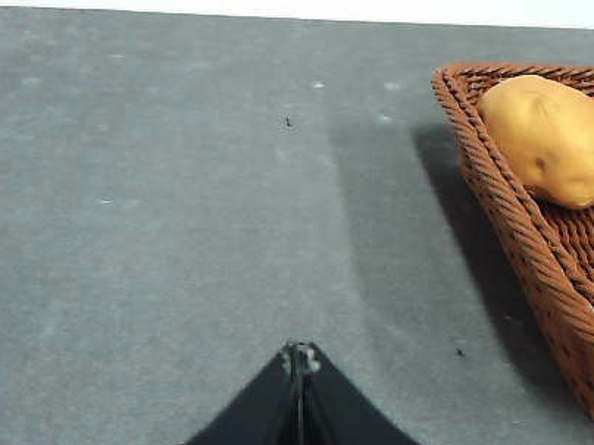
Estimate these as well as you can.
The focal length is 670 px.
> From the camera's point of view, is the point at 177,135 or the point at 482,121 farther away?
point at 177,135
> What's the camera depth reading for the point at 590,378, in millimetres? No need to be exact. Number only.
254
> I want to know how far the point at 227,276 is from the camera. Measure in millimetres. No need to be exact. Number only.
339
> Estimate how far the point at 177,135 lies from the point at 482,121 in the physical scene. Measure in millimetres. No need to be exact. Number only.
207
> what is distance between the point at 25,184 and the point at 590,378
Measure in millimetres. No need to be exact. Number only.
322
